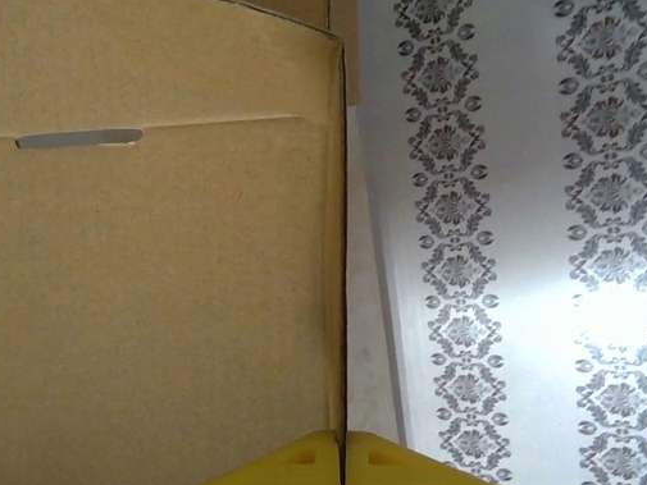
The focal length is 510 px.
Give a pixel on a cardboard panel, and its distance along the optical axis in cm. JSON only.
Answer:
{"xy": [118, 315], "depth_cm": 13.6}

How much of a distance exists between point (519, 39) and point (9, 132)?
39.3 cm

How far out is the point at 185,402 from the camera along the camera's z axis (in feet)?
0.43

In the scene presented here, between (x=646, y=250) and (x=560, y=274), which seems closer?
(x=646, y=250)

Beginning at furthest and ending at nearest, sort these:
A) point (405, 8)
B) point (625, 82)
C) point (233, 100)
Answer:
1. point (405, 8)
2. point (625, 82)
3. point (233, 100)

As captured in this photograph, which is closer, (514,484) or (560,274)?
(560,274)

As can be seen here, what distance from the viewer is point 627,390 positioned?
41.6 cm

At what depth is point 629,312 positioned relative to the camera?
16.01 inches

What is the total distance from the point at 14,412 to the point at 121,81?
0.10 meters

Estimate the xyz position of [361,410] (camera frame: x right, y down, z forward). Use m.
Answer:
(0.034, 0.150, 0.442)

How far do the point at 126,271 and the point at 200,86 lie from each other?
5.4 cm

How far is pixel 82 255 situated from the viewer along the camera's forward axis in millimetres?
140

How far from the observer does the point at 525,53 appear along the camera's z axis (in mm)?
417

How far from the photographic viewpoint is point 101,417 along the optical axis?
0.13m

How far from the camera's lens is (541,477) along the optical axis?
46.4 cm

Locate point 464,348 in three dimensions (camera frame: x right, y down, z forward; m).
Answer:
(0.137, 0.104, 0.482)

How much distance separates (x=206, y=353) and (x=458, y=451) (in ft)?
1.47

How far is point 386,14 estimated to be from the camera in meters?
0.47
